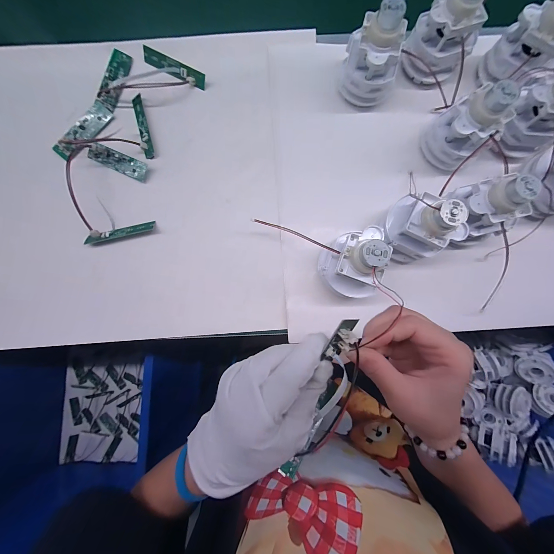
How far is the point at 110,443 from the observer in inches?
27.94

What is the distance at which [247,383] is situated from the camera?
152 mm

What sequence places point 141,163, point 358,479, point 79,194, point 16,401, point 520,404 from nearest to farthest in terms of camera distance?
point 358,479 → point 79,194 → point 141,163 → point 520,404 → point 16,401

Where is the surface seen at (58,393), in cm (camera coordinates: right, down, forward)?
(-64.9, 34.7, 69.8)

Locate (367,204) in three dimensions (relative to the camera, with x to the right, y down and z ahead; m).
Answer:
(0.114, -0.092, 0.299)

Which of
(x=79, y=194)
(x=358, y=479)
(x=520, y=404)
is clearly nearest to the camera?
(x=358, y=479)

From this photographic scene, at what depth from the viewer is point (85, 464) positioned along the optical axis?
702 mm

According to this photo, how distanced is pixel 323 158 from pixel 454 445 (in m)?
0.320

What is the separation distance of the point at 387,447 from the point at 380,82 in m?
0.425

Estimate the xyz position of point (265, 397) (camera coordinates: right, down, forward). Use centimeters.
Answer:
(-0.7, 7.4, 14.4)

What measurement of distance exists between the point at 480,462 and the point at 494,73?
1.401ft

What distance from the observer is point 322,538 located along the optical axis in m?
0.174

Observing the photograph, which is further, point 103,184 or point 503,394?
point 503,394

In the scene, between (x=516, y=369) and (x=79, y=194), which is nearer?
(x=79, y=194)

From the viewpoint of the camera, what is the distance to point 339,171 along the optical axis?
308 millimetres

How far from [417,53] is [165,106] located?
0.315 meters

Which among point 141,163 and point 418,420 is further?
point 141,163

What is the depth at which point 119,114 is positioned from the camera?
308mm

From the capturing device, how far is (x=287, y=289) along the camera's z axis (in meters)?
0.280

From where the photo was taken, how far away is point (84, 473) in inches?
27.28

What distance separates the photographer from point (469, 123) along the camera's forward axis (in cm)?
23.8

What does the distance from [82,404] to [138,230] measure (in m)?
0.748

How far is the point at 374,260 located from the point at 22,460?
39.06 inches
